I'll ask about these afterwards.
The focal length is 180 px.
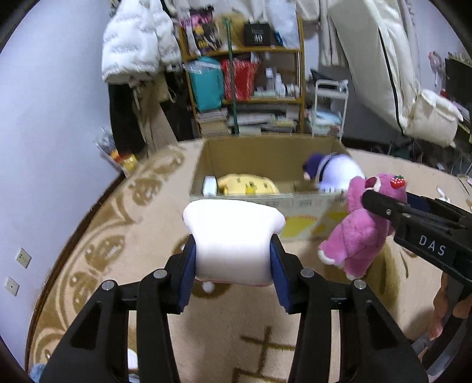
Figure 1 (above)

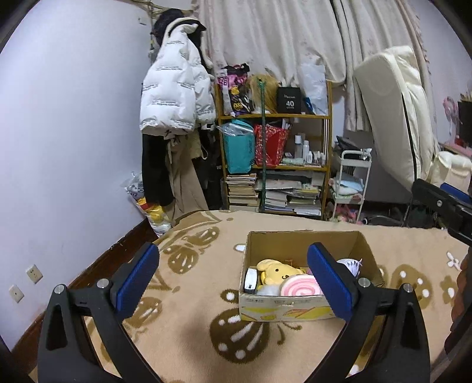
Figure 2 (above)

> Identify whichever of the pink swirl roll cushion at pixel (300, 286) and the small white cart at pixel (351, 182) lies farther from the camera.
The small white cart
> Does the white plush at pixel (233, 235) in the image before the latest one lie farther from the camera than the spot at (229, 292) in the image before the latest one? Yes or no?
No
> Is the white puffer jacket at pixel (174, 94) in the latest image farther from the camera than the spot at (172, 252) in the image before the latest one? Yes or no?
Yes
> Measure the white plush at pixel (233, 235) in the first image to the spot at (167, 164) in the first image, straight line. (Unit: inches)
17.2 inches
